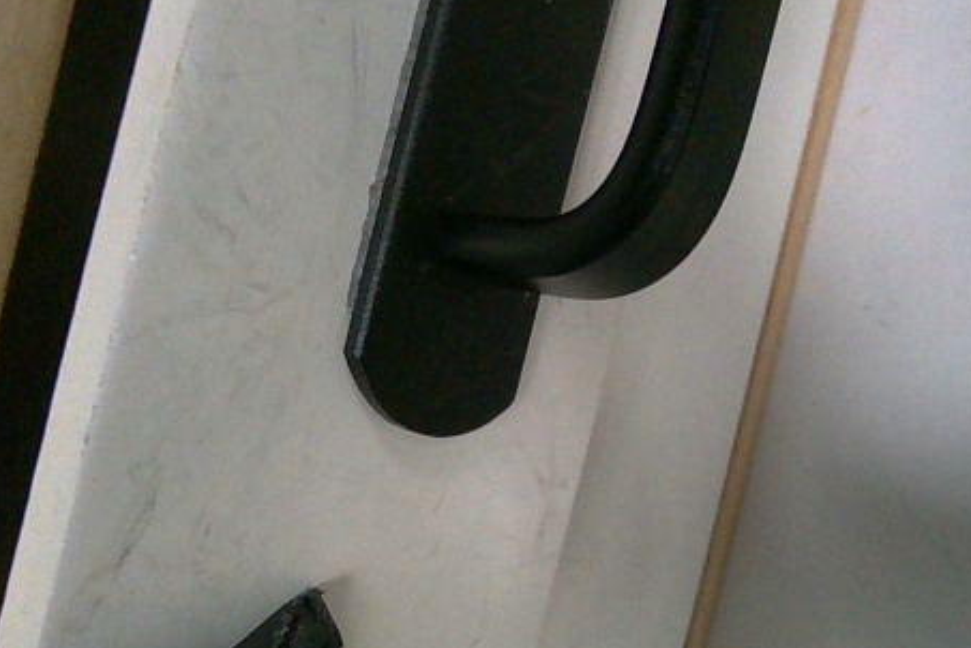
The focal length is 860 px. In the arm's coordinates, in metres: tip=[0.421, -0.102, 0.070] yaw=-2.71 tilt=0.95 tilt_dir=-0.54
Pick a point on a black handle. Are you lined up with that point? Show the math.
Black handle: pixel (455, 269)
Where the gripper would land if it went straight down: (957, 592)
Gap right in the picture ≈ -0.014 m
Gap up in the picture ≈ 0.035 m
Picture right, in the arm's axes = (cos(yaw), sin(yaw)) = (cos(-2.71), sin(-2.71)) = (-0.908, -0.418)
Picture up, in the arm's axes = (-sin(yaw), cos(yaw)) = (0.418, -0.908)
Move = gap right × picture right + gap up × picture up = -0.014 × (-0.908, -0.418) + 0.035 × (0.418, -0.908) = (0.027, -0.026) m
Goal = tip + move = (0.421, -0.102) + (0.027, -0.026) = (0.448, -0.128) m
Distance to move = √(0.027² + (-0.026)²) = 0.037 m
Lined up (within 0.02 m)? 0.037 ≥ 0.02, so no
